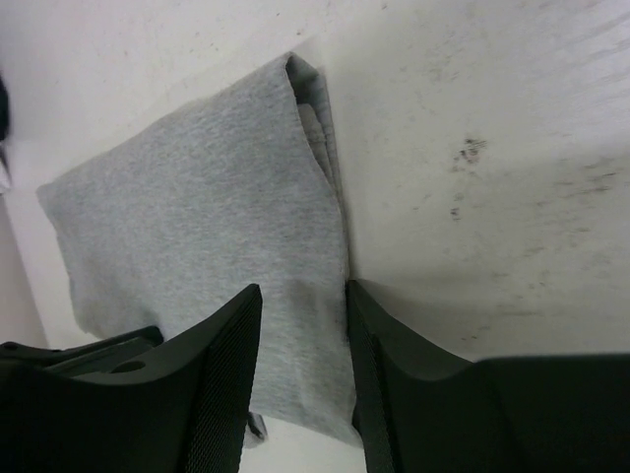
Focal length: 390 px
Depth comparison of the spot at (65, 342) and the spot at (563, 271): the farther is the spot at (65, 342).
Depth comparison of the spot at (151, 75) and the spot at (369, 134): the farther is the spot at (151, 75).
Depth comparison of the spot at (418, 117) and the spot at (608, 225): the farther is the spot at (418, 117).
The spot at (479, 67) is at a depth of 10.3 centimetres.
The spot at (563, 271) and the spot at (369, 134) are 7.1 centimetres apart.
